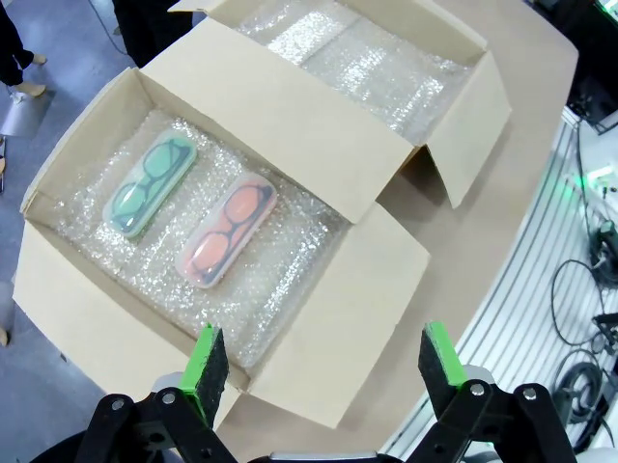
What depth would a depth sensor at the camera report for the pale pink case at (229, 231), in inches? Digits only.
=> 18.0
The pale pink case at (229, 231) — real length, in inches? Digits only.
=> 6.6
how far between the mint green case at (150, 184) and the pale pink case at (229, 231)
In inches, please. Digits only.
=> 4.8
